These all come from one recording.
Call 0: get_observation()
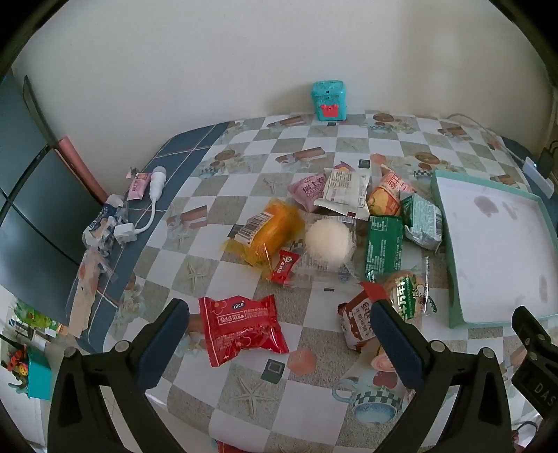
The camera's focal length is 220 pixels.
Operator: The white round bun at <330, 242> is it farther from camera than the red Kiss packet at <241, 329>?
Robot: yes
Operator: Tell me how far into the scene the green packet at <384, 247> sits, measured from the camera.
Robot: 0.213m or so.
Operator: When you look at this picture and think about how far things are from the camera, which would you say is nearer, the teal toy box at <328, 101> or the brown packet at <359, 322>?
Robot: The brown packet is closer.
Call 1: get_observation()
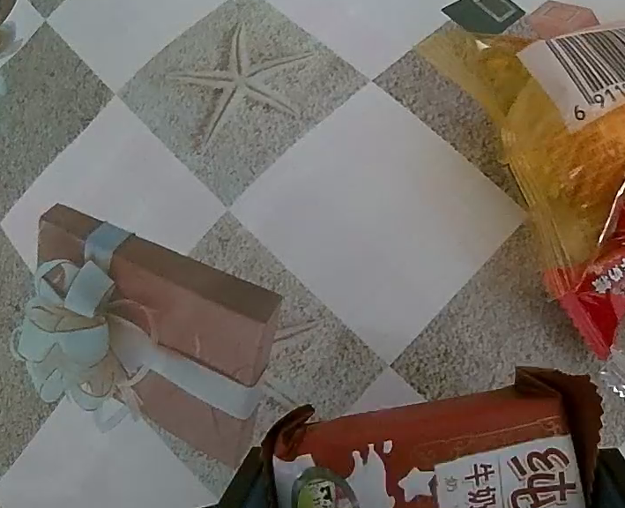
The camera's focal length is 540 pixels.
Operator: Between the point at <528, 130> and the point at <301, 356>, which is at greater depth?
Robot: The farther one is the point at <301, 356>.
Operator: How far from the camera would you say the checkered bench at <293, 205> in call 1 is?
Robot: Somewhere near 0.161m.
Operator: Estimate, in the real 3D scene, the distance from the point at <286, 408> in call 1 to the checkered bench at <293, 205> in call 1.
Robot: 0.059m or so.
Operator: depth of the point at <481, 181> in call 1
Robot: About 0.157m.
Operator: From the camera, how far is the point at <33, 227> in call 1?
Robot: Maybe 0.172m.
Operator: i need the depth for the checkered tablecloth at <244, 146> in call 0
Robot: The depth is 0.459m.
